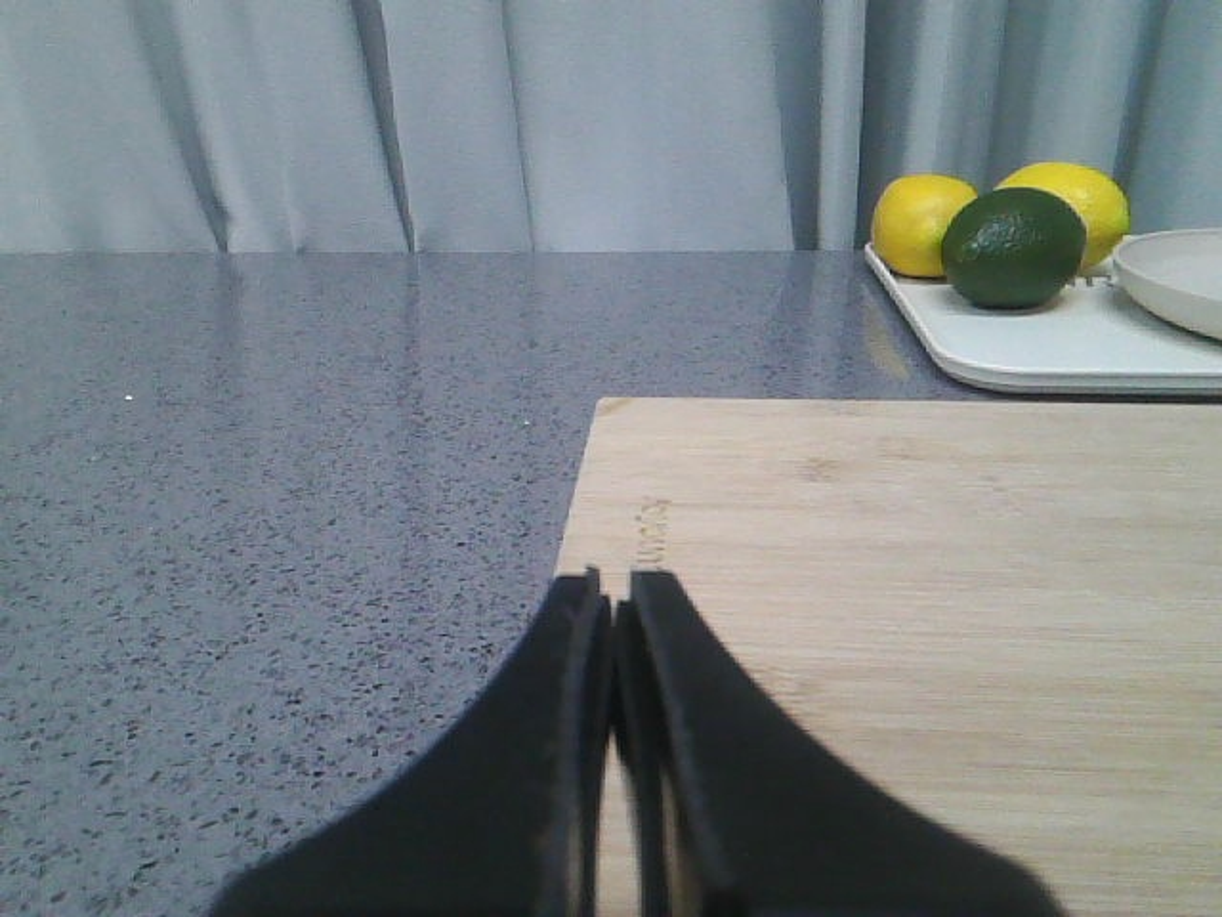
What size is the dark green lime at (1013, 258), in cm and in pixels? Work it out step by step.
True size ≈ 6.4 cm
Endpoints: (1013, 188), (1013, 308)
Size in the image = 308 − 188 = 120 px
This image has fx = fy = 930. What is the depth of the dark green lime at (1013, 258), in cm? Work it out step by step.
Depth = focal length × true size ÷ size in the image = 930 × 6.4 ÷ 120 = 49.6 cm
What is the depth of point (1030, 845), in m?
0.176
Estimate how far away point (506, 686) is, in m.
0.090
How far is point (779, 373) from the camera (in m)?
0.449
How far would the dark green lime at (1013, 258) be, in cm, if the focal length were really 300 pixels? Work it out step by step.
Depth = focal length × true size ÷ size in the image = 300 × 6.4 ÷ 120 = 16.0 cm
